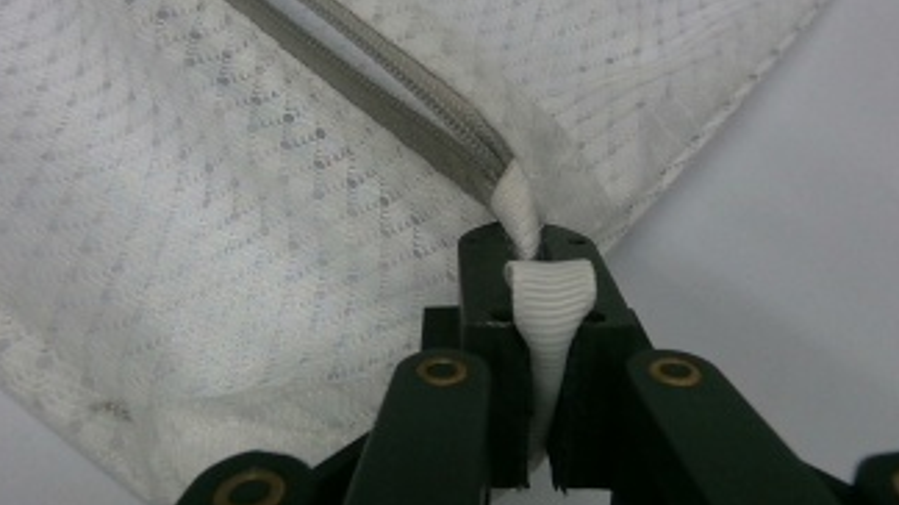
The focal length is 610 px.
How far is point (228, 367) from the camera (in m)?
0.091
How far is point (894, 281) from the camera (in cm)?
14.1
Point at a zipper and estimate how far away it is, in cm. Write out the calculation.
Position in the image: (320, 31)
Opposite edges: (297, 59), (340, 5)
Apparent size = sqrt((340 - 297)^2 + (59 - 5)^2) = 69 px
True size ≈ 1.3 cm
Distance from the camera = focal length * true size / apparent size = 610 * 1.3 / 69 = 11.5 cm
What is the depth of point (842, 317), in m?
0.135
